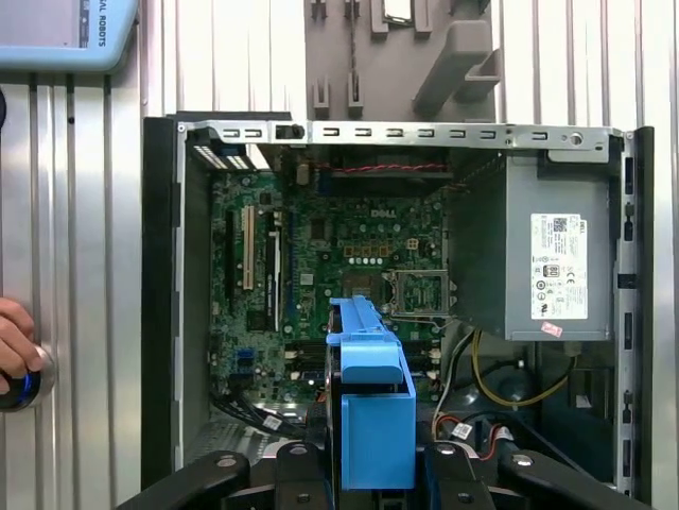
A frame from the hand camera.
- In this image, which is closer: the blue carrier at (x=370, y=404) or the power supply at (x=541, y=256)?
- the blue carrier
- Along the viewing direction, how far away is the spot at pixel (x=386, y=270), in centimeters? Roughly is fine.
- 44 centimeters
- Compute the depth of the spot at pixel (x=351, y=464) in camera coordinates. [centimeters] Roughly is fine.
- 12 centimeters
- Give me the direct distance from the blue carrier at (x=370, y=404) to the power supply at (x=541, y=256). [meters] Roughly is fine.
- 0.24 meters
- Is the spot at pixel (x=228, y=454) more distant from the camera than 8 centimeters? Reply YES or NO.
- YES
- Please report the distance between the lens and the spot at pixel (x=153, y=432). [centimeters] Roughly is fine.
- 28 centimeters
